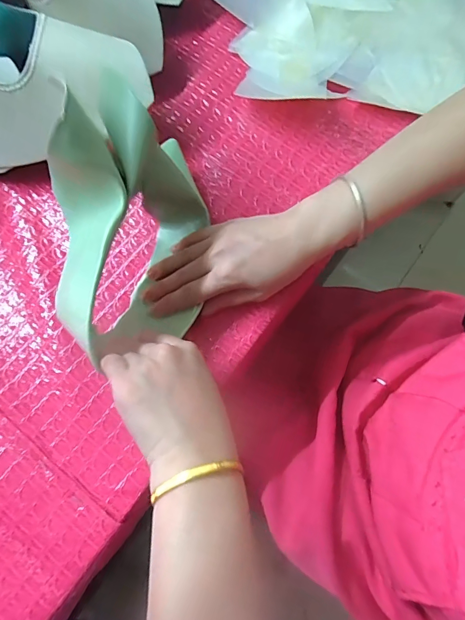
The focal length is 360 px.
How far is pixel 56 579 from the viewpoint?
27.5 cm

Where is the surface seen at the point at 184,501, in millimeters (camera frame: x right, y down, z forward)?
(-24, 97, 182)

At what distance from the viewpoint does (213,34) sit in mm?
398

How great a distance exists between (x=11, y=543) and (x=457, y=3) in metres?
0.674

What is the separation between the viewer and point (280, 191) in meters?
0.347

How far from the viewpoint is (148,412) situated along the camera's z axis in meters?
0.211

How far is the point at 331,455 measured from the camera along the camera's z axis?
1.231 ft

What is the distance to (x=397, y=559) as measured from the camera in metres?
0.316

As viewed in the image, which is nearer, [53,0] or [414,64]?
[53,0]

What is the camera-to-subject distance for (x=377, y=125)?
356mm

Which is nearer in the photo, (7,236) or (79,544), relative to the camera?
(79,544)

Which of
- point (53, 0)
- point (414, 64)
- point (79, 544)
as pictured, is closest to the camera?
point (79, 544)

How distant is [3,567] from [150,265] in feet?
0.875

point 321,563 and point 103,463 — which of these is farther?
point 321,563

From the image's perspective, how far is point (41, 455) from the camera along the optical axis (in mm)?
298

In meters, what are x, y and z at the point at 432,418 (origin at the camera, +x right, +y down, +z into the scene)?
(0.183, 0.099, 0.328)

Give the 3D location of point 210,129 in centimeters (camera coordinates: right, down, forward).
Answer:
(-2.3, -18.5, 36.8)

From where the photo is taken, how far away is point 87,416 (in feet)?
0.999

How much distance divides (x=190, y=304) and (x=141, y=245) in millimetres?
85

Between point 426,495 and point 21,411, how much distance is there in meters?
0.351

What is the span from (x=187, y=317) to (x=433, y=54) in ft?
1.192

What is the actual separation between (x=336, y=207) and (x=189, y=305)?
14.1 centimetres

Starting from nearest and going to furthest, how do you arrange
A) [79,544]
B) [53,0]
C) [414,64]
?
1. [79,544]
2. [53,0]
3. [414,64]
